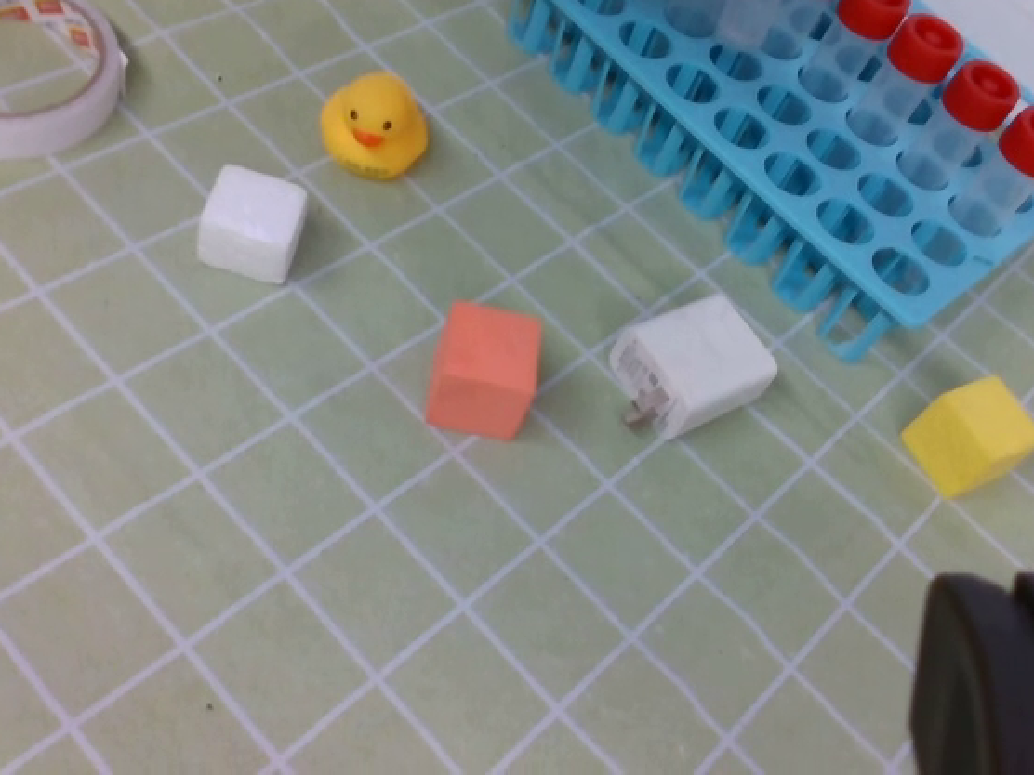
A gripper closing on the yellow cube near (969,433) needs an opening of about five centimetres.
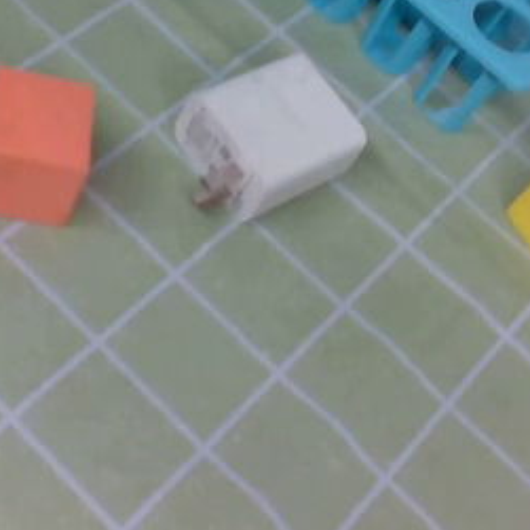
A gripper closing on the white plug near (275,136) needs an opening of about six centimetres.
